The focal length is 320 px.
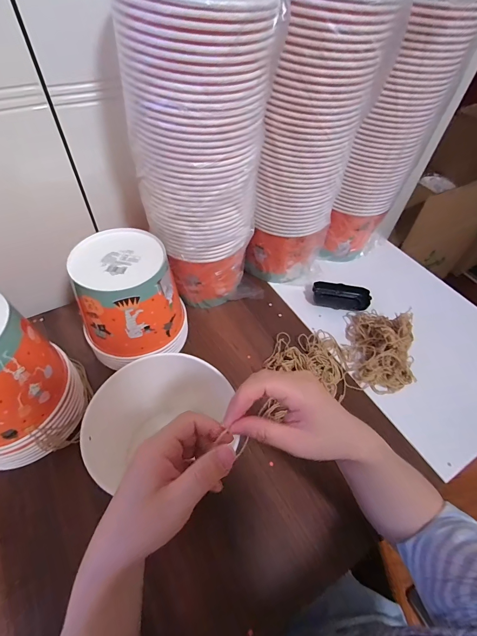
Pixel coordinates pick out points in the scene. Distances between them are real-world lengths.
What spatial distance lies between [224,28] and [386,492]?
0.459 meters

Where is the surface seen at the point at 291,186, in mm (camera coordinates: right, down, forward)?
(81, -203, 488)

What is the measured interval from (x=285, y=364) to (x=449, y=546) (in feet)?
0.950

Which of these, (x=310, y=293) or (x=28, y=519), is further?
(x=310, y=293)

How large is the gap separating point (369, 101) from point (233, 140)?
218 millimetres

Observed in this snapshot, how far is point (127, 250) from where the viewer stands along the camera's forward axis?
18.05 inches

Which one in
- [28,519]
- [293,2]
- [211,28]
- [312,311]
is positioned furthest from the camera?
[312,311]

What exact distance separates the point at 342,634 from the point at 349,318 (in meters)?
0.454

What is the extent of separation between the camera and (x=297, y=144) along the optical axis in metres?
0.436

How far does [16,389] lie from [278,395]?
29.5 cm

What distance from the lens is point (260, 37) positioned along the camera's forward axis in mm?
301

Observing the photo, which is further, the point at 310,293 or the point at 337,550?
the point at 310,293

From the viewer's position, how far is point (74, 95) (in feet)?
1.330

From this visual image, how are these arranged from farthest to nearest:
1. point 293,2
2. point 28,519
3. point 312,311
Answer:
point 312,311
point 28,519
point 293,2

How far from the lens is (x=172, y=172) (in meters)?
0.384

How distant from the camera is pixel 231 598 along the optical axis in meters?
0.356

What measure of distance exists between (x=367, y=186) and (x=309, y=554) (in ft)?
1.863

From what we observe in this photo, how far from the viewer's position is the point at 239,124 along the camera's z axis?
35.5 centimetres

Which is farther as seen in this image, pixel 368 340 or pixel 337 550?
pixel 368 340

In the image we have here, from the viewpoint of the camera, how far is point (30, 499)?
399 mm

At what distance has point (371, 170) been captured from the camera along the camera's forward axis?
0.536 metres

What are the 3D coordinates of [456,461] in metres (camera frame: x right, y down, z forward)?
(0.452, 0.298, 0.657)

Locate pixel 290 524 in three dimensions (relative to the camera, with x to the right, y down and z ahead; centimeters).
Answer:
(6.5, 26.2, 40.0)
